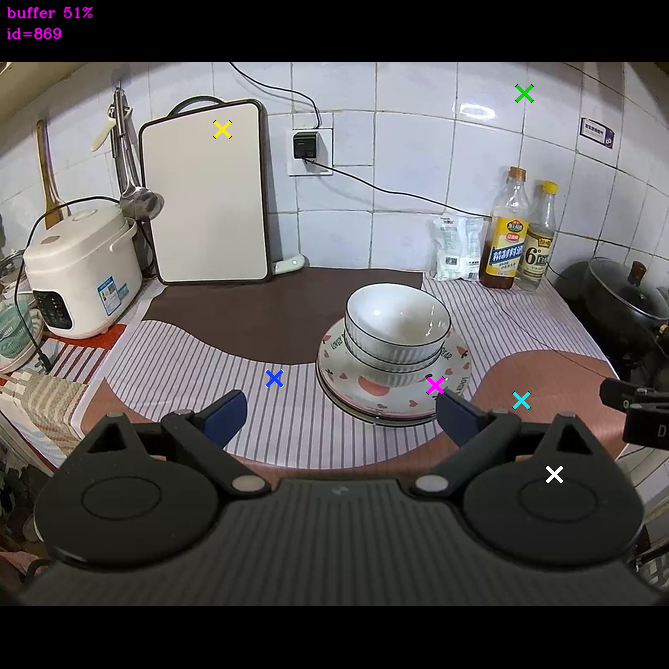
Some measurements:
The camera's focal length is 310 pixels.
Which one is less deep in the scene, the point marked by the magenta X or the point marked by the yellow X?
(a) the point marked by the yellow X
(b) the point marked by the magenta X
b
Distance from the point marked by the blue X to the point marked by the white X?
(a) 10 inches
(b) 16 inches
b
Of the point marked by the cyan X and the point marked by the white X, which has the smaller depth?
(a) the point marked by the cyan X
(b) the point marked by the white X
b
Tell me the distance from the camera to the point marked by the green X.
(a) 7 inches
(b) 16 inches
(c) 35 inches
b
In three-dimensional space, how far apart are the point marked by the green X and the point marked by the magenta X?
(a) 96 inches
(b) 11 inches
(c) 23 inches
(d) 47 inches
c
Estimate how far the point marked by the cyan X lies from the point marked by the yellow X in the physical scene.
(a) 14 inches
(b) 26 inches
b
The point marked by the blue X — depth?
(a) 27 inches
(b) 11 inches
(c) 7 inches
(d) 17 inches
d
